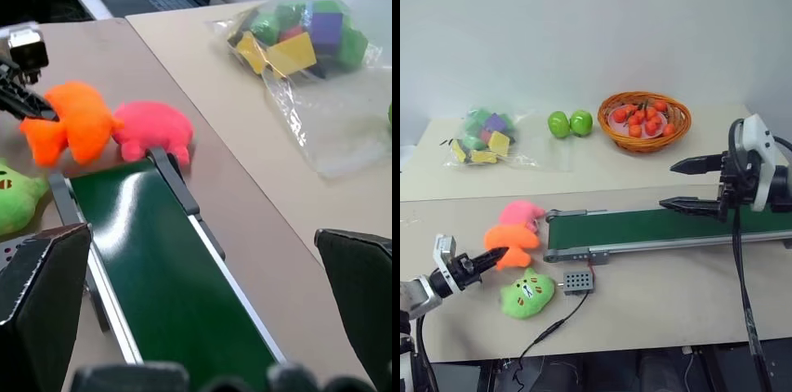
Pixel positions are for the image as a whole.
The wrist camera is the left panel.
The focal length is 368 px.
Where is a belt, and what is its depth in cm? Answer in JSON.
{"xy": [157, 275], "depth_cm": 28.6}
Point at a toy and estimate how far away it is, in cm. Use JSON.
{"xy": [77, 121], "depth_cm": 36.9}
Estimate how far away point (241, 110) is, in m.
0.53
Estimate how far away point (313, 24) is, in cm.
55.5
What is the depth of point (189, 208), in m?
0.33
